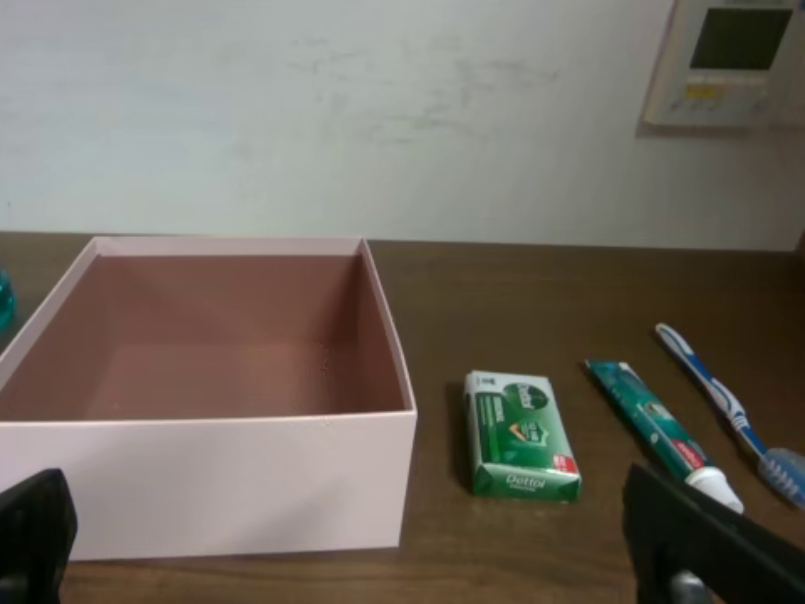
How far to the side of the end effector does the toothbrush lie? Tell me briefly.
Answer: Close to 26.5 cm right.
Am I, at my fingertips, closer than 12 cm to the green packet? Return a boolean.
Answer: False
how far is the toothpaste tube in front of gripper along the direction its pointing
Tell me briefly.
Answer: Approx. 20.2 cm.
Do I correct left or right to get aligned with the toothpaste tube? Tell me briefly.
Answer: Right, that's it.
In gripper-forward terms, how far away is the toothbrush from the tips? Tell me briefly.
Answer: Still 22.8 cm.
